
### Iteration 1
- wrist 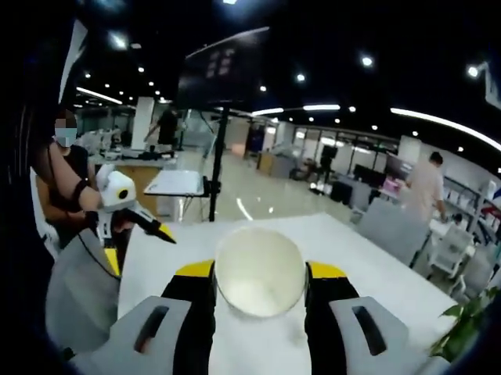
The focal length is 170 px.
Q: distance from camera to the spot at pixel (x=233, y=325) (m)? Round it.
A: 0.3 metres
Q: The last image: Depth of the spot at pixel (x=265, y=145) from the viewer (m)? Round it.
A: 5.9 metres

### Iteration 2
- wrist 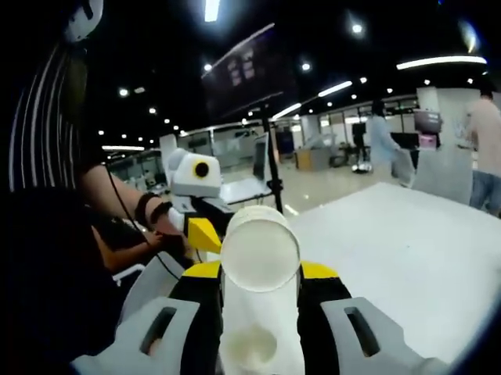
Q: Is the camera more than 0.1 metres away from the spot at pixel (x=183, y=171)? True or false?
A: true

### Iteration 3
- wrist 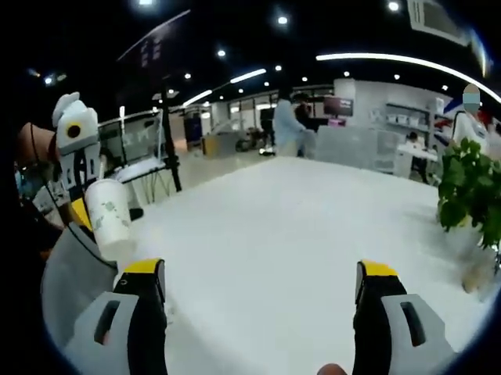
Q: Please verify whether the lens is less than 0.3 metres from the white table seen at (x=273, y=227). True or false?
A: false
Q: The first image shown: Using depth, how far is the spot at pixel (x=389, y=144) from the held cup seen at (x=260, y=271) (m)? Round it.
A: 6.0 metres
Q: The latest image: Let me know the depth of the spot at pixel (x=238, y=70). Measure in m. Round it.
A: 3.8 metres
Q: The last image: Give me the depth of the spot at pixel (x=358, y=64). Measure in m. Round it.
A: 2.8 metres
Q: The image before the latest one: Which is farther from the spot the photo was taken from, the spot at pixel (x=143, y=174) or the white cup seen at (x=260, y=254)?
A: the spot at pixel (x=143, y=174)
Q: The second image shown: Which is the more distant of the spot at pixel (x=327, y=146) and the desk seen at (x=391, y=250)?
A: the spot at pixel (x=327, y=146)
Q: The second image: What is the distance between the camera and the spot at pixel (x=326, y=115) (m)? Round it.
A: 5.3 metres
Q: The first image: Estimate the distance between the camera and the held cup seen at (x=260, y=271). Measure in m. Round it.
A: 0.1 metres
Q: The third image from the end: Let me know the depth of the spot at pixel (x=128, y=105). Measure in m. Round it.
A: 4.2 metres
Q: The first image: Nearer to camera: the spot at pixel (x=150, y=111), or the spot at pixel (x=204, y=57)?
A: the spot at pixel (x=204, y=57)
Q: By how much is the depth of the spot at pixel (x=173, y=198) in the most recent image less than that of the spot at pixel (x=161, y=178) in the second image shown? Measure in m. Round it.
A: 5.1 metres
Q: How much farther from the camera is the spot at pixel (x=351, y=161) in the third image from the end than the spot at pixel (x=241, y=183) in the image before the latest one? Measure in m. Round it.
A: 4.2 metres
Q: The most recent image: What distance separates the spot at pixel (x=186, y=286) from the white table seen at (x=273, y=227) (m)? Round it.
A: 0.3 metres
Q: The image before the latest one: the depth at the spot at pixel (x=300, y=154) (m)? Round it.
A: 5.2 metres
